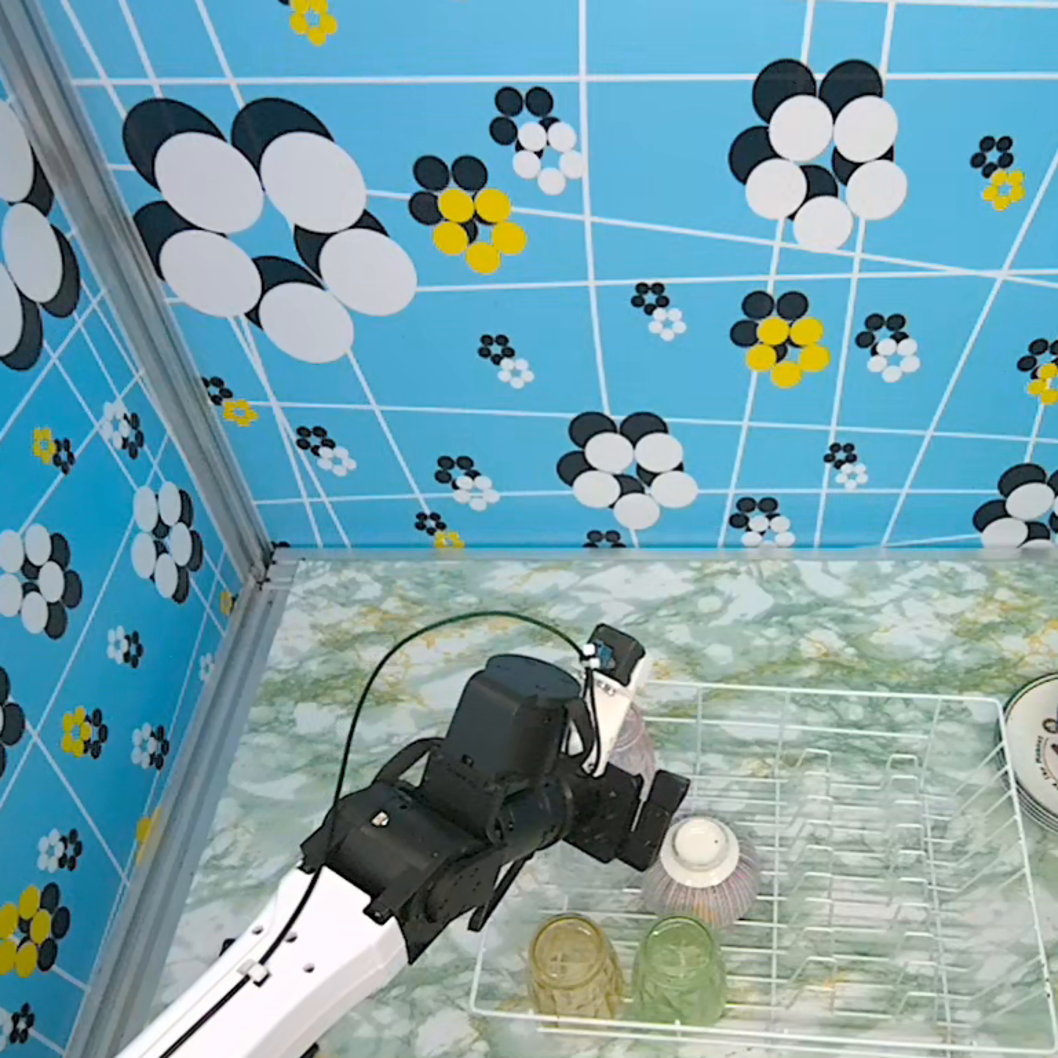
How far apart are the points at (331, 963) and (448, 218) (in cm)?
72.5
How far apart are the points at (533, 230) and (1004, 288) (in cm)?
46.2
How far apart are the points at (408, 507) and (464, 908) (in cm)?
77.2
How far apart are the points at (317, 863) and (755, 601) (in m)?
0.743
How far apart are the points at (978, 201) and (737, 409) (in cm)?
31.9
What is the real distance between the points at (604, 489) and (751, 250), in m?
0.339
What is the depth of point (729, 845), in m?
0.898
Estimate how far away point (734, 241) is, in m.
0.970
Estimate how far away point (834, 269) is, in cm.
98.3
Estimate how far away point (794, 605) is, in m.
1.178
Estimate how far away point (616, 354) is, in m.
1.064
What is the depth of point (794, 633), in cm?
115.5
